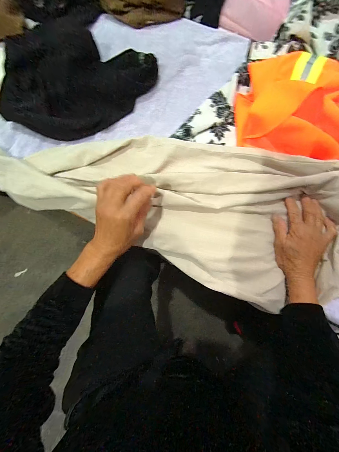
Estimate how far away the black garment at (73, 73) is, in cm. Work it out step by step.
Edges: (2, 78), (158, 78)
Actual size ≈ 32.1 cm
Size in pixels = 158 − 2 = 156 px
Focal length ≈ 190 px
Depth = focal length × actual size ÷ size in pixels = 190 × 32.1 ÷ 156 = 39.1 cm
